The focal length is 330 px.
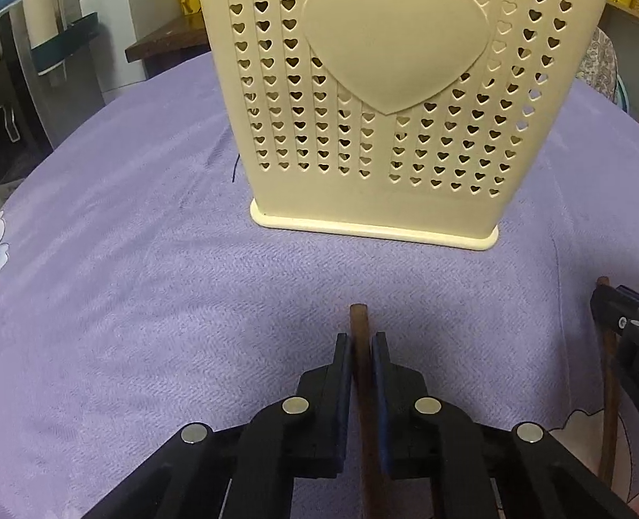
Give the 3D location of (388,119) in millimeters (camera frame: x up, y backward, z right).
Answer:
(50, -108, 24)

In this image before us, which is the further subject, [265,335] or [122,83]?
[122,83]

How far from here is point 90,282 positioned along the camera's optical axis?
154 millimetres

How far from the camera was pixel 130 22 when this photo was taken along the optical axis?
531 mm

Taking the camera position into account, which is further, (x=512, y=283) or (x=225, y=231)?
(x=225, y=231)

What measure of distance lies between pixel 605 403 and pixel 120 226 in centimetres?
27.9

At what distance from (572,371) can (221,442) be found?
0.471ft

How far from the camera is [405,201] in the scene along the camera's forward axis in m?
0.14

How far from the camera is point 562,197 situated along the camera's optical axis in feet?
0.57

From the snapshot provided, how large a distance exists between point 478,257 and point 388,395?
102 millimetres

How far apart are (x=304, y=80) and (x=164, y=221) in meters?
0.12

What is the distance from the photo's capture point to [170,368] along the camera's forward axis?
0.13 m

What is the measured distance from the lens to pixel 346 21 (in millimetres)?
80

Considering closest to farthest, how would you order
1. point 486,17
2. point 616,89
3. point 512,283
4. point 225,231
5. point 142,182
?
point 486,17 < point 512,283 < point 225,231 < point 142,182 < point 616,89

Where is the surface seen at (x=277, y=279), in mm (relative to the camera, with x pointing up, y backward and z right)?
(-9, -150, -19)

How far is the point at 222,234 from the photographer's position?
0.17 m

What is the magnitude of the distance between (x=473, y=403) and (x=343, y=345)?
59 mm

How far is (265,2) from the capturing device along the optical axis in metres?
0.08

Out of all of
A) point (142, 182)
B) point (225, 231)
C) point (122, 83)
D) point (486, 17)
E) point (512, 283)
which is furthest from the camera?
point (122, 83)

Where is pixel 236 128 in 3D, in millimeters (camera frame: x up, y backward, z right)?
(54, -126, -36)

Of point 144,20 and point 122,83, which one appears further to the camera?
point 122,83

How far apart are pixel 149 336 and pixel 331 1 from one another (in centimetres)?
14.9

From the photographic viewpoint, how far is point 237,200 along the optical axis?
18.1 centimetres
